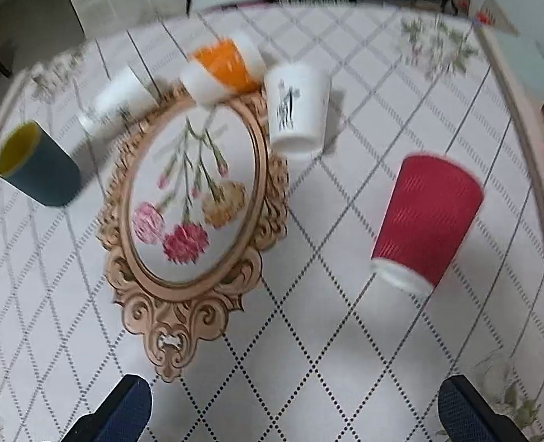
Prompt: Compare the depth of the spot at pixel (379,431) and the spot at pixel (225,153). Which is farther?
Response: The spot at pixel (225,153)

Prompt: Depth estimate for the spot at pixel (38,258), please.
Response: 34.9 cm

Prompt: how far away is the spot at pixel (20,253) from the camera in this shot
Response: 35.5 cm

